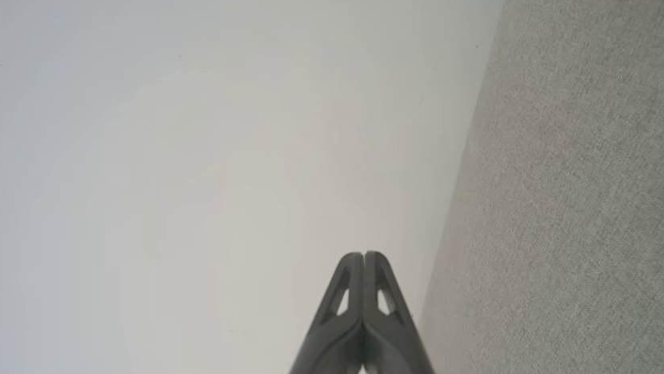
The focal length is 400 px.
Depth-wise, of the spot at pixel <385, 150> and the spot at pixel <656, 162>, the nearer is the spot at pixel <656, 162>.
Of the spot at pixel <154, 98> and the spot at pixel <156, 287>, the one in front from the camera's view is the spot at pixel <154, 98>.
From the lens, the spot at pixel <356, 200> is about 65.5 cm away.
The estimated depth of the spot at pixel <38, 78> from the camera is 56.5 cm.
